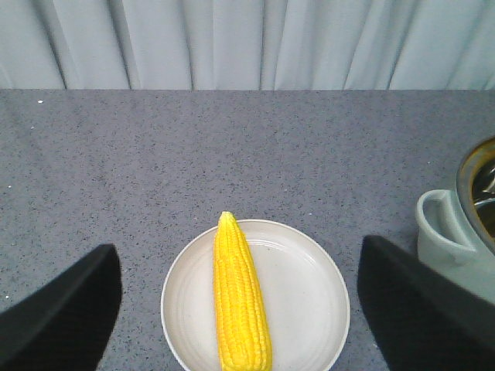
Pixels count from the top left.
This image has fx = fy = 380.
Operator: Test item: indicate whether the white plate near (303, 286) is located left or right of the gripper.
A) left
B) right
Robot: B
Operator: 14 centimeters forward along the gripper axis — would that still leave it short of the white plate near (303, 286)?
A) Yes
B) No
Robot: A
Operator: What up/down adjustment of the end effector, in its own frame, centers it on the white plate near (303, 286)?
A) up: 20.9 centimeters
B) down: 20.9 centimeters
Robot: B
